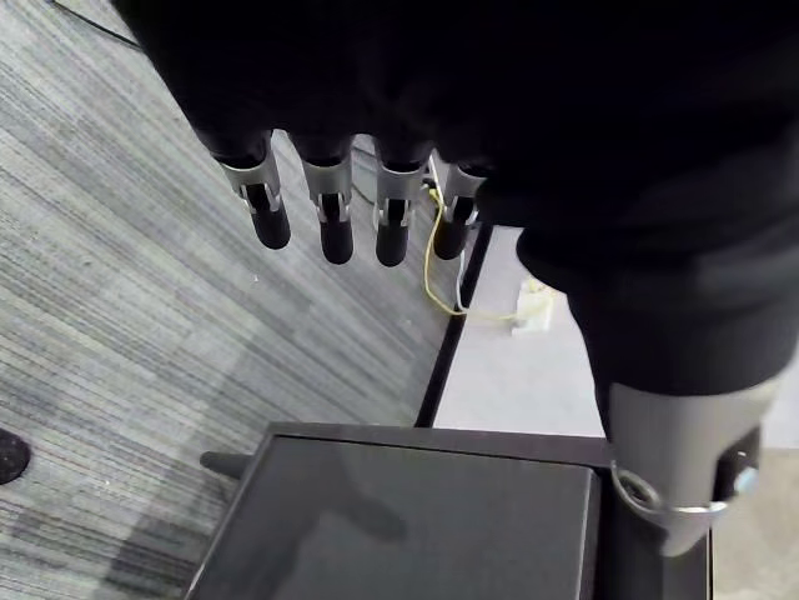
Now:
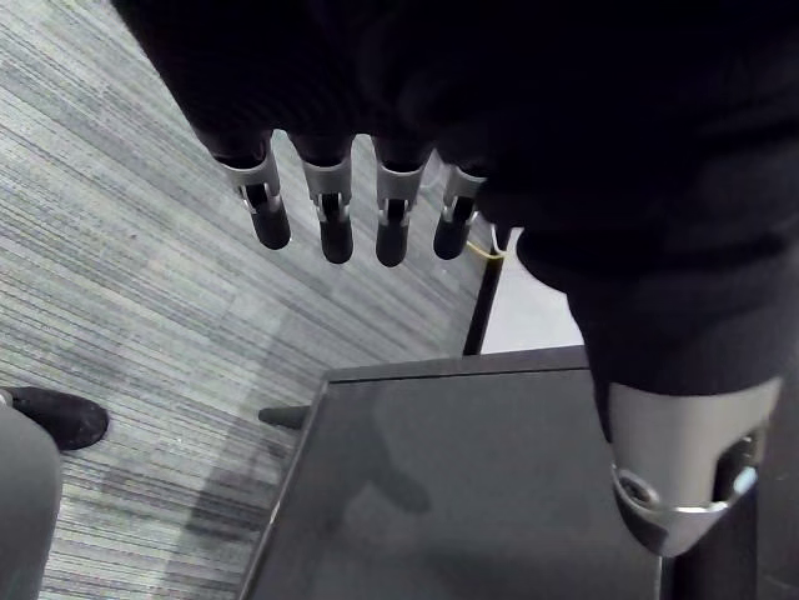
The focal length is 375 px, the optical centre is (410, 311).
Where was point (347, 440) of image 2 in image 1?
[285, 497]
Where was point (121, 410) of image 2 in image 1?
[46, 446]
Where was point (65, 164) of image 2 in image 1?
[25, 185]
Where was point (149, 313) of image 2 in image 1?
[92, 344]
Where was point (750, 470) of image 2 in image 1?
on the gripper
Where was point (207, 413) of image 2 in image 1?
[142, 454]
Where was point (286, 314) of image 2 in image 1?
[243, 353]
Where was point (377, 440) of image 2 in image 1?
[315, 500]
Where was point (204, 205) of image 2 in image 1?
[168, 237]
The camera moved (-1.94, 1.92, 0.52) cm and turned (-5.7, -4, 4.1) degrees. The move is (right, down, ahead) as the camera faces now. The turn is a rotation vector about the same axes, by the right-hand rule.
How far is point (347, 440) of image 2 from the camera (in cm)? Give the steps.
Same point in image 1: (285, 497)
Lens distortion: small
Corrected for the turn = (285, 497) rotated by (5.7, 4, -4.1) degrees = (330, 457)
Disparity in x = 330 − 347 = -17 px
Pixels from centre = 330 − 410 = -80 px
Depth = (focal length × move right − pixels from centre × move ahead) ÷ disparity = (375 × (-1.94) − (-80) × 0.52) ÷ (-17) = (-727.5 − (-41.6)) ÷ (-17) = -685.9 ÷ (-17) = 40.3 cm
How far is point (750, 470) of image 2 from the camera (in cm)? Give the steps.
Same point in image 1: it moves with the camera, so can't triangulate
Estimated depth ≈ 6.3 cm
